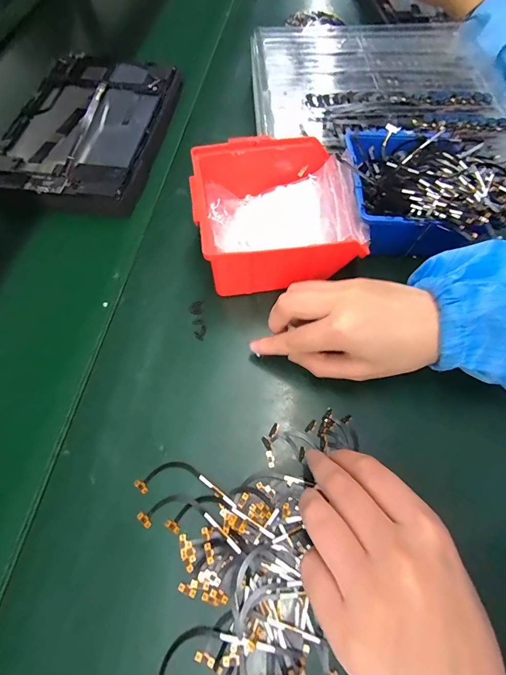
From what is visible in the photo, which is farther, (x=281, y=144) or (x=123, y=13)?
(x=123, y=13)

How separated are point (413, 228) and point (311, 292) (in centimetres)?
11.2

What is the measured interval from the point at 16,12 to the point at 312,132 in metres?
1.241

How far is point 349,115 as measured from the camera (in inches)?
13.61

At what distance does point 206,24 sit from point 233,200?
1.168 m

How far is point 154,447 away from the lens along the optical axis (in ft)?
0.851

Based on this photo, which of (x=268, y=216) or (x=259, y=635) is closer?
(x=259, y=635)

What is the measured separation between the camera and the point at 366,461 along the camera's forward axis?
0.196 m

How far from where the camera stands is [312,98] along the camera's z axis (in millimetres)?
359

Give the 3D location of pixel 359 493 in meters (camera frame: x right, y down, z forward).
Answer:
(0.056, 0.080, 0.184)

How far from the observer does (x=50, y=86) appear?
1.362 feet

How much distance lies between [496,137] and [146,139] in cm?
36.4

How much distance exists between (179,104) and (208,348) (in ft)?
1.043

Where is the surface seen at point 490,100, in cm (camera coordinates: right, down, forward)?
(25.8, -25.8, 35.0)

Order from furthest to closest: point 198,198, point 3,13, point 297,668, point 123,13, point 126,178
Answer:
point 123,13 → point 3,13 → point 126,178 → point 198,198 → point 297,668

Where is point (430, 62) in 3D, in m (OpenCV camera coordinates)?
(0.212, -0.328, 0.386)

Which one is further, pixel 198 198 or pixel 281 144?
pixel 281 144

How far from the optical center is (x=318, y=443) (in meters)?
0.258

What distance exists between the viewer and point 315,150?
31.6cm

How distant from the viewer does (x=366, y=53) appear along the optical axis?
1.300 feet

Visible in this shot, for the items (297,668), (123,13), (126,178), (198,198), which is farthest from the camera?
(123,13)

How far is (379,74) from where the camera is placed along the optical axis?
378mm

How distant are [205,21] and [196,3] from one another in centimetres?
4.9
